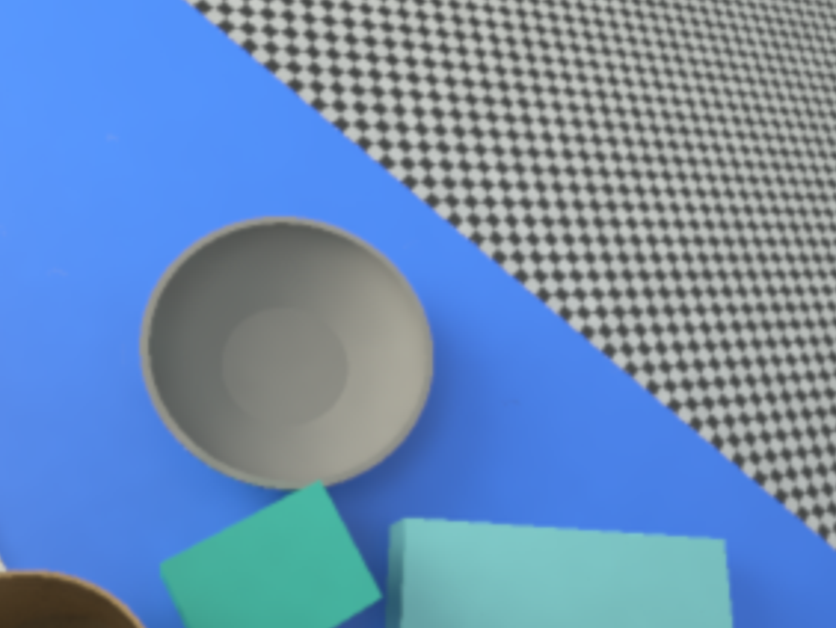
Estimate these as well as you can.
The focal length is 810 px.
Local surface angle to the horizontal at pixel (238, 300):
26°
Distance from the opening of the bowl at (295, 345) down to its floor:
1.0 in
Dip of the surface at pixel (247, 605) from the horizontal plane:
0°
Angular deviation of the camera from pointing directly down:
27°
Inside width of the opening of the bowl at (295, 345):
4.3 in
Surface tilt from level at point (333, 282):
33°
